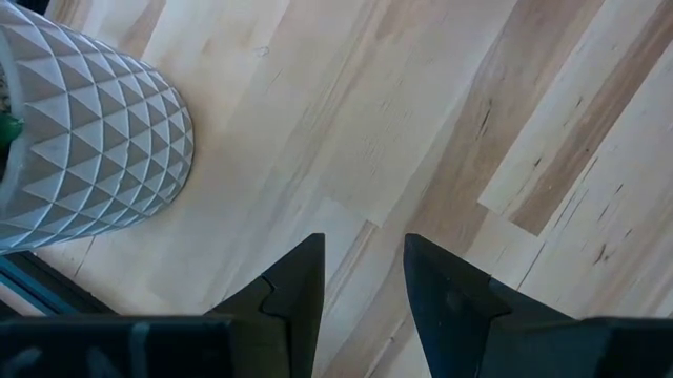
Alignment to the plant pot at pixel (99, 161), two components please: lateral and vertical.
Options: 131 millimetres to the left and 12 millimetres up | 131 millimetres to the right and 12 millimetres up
131 millimetres to the left and 12 millimetres up
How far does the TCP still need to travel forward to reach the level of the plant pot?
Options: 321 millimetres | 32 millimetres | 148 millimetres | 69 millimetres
69 millimetres
